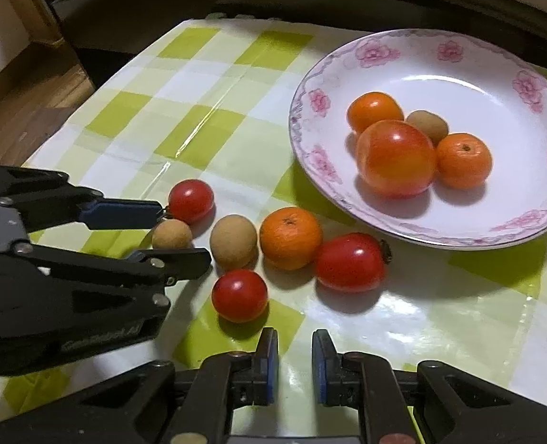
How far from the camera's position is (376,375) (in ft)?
0.276

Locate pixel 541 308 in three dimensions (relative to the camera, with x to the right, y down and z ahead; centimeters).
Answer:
(14.4, 4.3, 14.7)

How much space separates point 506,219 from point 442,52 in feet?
0.475

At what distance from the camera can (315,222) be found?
7.31 inches

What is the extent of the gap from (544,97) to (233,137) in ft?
0.747

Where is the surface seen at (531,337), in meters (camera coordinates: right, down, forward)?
(0.134, 0.057, 0.142)

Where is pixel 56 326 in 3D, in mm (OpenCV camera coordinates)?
(-70, 31, 95)

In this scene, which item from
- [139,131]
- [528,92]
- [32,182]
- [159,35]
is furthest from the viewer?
[159,35]

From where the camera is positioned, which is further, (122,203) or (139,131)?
(139,131)

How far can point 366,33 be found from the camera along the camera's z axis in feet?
0.948

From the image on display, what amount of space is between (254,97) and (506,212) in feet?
0.674

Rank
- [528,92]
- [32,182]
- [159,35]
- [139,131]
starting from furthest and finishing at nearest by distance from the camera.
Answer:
[159,35] → [139,131] → [528,92] → [32,182]

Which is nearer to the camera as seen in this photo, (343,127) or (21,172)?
(21,172)

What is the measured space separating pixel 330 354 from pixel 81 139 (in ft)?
1.043

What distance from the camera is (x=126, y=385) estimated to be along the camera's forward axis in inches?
3.04

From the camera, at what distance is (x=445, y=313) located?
0.534 feet

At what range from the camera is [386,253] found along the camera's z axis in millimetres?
166

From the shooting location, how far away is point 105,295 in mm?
123

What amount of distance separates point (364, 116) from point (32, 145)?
1.405 ft

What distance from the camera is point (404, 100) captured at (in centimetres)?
23.1

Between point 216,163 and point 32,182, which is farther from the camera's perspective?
point 216,163

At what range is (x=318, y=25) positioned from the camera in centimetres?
31.2

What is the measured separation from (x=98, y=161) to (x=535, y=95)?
13.83 inches
